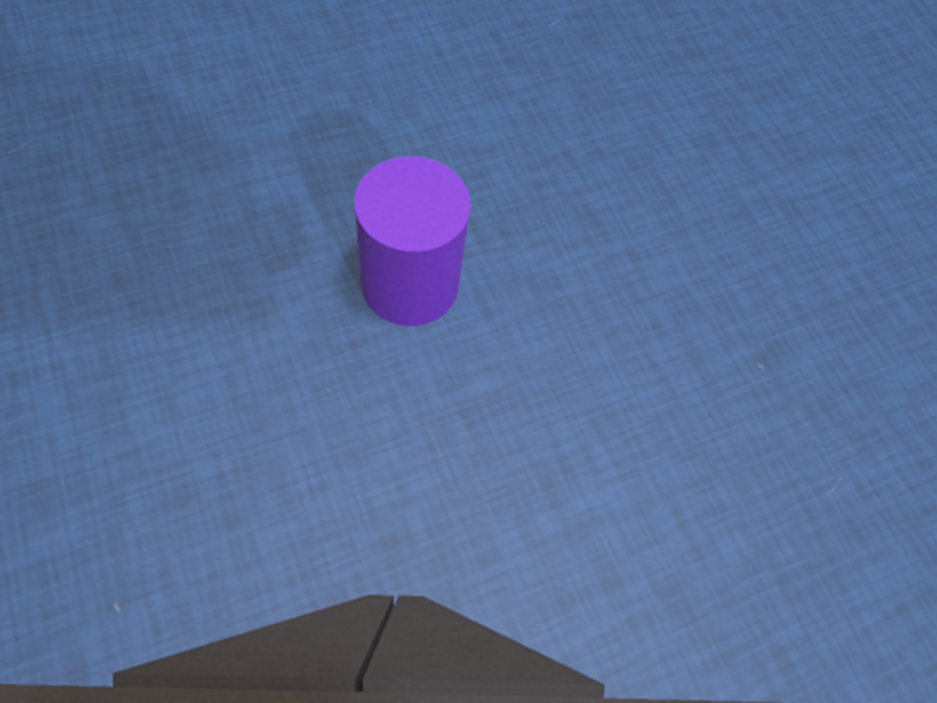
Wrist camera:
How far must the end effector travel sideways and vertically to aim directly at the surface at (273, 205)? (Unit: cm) 5.5 to the left / 7.1 up
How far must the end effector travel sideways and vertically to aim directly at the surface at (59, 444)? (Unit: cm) 10.7 to the left / 0.1 up
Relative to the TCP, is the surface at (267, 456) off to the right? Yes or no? no
